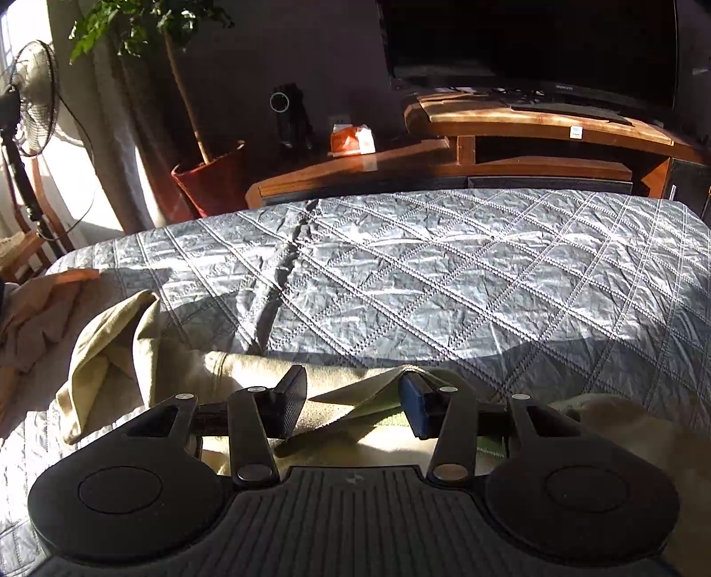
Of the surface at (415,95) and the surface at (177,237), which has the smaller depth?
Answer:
The surface at (177,237).
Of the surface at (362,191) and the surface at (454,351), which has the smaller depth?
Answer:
The surface at (454,351).
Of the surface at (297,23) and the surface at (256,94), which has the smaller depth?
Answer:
The surface at (297,23).
